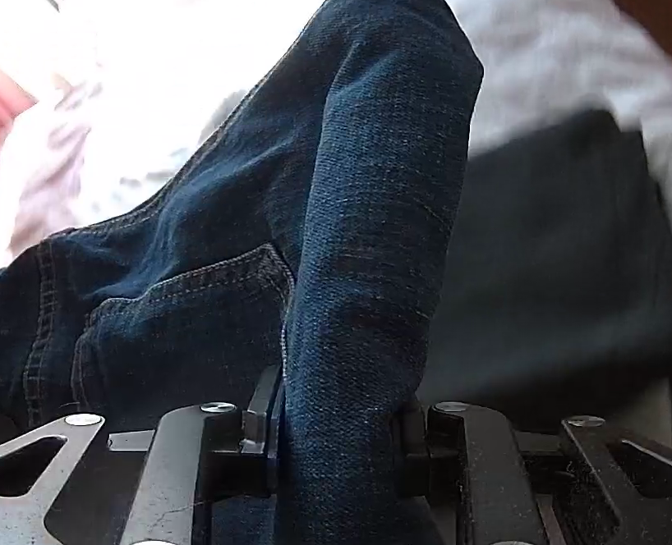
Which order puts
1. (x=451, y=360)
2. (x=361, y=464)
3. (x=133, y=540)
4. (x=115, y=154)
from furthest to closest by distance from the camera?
(x=115, y=154)
(x=451, y=360)
(x=361, y=464)
(x=133, y=540)

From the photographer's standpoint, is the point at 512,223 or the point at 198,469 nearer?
the point at 198,469

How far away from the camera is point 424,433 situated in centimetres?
10.1

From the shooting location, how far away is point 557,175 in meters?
0.358

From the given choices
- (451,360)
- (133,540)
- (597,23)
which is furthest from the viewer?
(597,23)

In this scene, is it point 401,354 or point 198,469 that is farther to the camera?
point 401,354

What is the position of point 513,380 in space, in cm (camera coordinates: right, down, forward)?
(9.3, 5.7, 30.8)

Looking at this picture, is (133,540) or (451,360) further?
(451,360)

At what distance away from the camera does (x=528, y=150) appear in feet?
1.244

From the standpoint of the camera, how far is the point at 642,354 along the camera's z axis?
274 millimetres

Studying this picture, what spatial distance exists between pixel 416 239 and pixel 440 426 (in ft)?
0.118

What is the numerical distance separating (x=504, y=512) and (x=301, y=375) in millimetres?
51

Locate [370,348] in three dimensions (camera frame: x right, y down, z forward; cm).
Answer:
(0.6, 1.4, 10.9)

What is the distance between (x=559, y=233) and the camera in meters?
0.338

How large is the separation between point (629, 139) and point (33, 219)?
959 millimetres

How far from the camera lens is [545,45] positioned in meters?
0.549

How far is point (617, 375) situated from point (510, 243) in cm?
10.2

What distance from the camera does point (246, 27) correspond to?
920 millimetres

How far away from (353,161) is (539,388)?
23.0 centimetres

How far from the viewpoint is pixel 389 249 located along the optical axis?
0.114 metres

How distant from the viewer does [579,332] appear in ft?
0.984

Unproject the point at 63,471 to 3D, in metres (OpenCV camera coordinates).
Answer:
(-0.036, 0.027, 0.074)

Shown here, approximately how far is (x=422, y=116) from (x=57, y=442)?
0.092 metres
